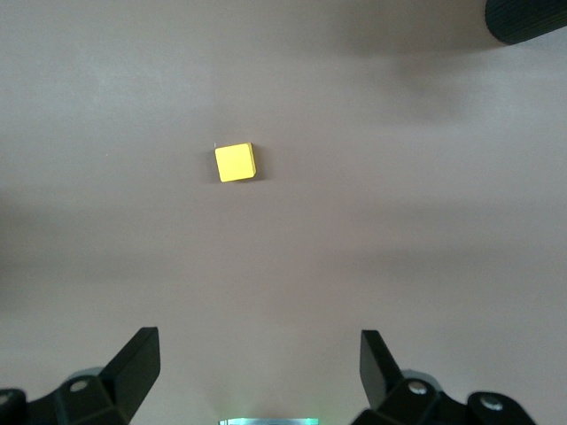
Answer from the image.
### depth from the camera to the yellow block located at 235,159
48.8 centimetres.

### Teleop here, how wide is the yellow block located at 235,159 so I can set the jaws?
5.2 centimetres.

